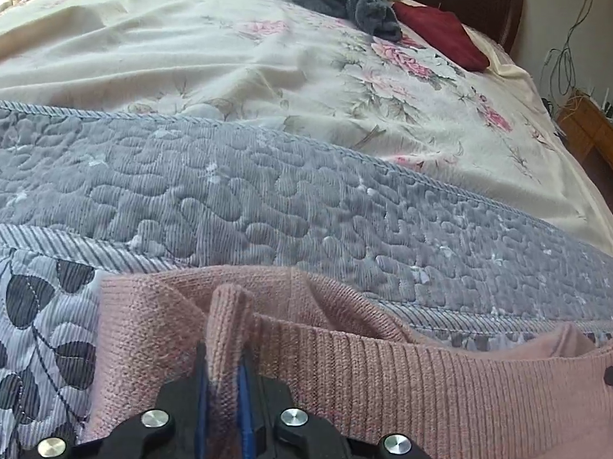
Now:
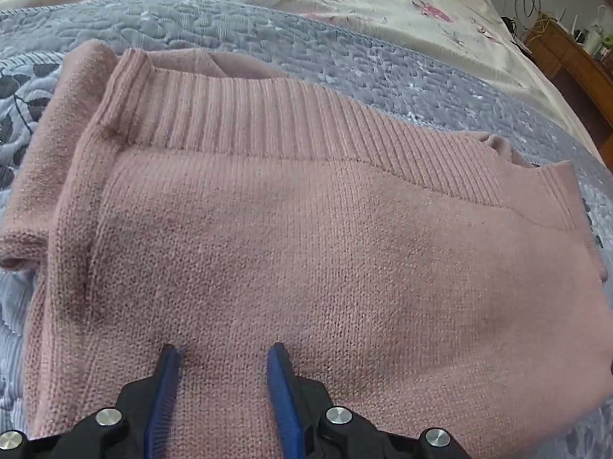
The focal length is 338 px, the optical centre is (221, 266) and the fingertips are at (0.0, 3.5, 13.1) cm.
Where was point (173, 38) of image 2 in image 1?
[251, 219]
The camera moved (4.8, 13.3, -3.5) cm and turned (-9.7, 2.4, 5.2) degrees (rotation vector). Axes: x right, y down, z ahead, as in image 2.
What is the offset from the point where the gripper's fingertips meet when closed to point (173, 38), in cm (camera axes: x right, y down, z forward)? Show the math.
Match in image 1: (251, 219)
Lens distortion: too large to triangulate
Depth ≈ 24.3 cm
Right of the camera ≈ -4.2 cm
Down from the camera ≈ -20.0 cm
From the fingertips = (right, down, depth) - fingertips = (-4.2, -20.0, 24.3) - (0.0, 3.5, 13.1) = (-4.2, -23.5, 11.2) cm
Between the fingers? no
